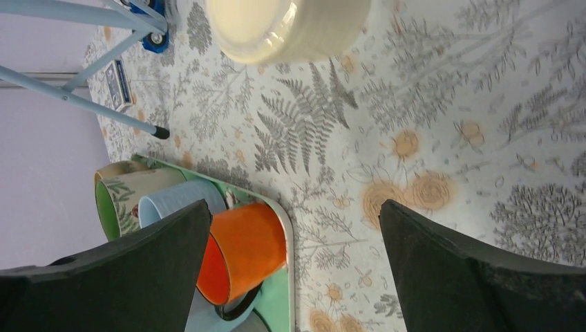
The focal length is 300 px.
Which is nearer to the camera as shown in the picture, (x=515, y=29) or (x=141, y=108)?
(x=515, y=29)

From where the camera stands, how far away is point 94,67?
373 mm

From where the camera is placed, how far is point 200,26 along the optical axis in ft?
1.227

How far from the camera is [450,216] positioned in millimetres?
213

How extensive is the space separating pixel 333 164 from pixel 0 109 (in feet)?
2.742

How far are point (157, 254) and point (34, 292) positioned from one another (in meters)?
0.044

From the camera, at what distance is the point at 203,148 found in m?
0.428

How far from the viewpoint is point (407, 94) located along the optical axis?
0.217 m

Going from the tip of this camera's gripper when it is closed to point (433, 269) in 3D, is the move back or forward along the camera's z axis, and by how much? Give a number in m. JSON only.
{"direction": "back", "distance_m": 0.059}

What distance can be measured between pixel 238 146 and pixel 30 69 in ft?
2.280

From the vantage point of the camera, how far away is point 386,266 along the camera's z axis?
258 mm

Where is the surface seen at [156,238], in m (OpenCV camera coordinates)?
(-0.044, 0.022, 0.094)

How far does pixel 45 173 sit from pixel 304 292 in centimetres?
73.2

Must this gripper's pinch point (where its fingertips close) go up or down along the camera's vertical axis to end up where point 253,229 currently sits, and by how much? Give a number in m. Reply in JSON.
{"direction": "down", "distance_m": 0.043}

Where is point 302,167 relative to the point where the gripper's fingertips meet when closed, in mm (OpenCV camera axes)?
(7, -20, 153)

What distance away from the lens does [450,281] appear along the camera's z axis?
0.266 ft

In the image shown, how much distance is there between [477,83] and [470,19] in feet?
0.127

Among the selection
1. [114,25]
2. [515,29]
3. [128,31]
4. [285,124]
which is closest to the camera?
[515,29]

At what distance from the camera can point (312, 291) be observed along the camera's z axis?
330 millimetres

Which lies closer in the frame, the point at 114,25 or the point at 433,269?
the point at 433,269

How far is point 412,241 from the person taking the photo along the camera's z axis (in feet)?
0.354

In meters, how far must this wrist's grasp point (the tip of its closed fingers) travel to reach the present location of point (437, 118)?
0.125

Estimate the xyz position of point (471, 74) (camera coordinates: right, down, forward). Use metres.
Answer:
(0.111, -0.060, 0.186)

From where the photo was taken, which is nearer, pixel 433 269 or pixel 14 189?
pixel 433 269

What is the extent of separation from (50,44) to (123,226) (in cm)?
52.1

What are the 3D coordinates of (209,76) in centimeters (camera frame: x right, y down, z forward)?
(-11.0, -11.9, 38.2)

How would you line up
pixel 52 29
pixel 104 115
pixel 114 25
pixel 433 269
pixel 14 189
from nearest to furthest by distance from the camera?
pixel 433 269 → pixel 114 25 → pixel 104 115 → pixel 52 29 → pixel 14 189
